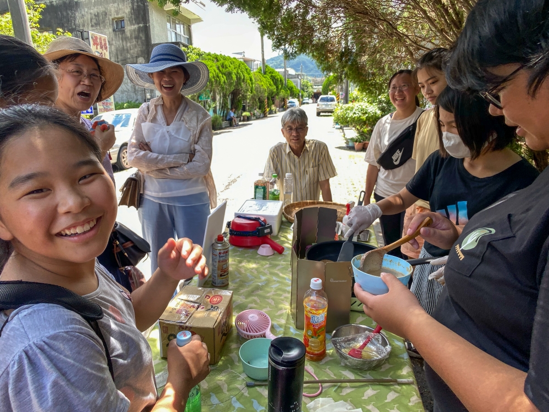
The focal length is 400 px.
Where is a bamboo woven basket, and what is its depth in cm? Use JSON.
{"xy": [307, 204], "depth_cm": 192.1}
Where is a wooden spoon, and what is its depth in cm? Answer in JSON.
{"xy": [380, 253], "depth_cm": 105.3}
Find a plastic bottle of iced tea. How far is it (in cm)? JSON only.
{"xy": [315, 320], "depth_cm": 97.8}
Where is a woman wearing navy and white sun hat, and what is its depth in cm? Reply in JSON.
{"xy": [172, 149], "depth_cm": 192.0}
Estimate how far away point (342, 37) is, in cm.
273.2
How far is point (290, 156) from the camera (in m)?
2.259
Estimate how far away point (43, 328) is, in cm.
62.8
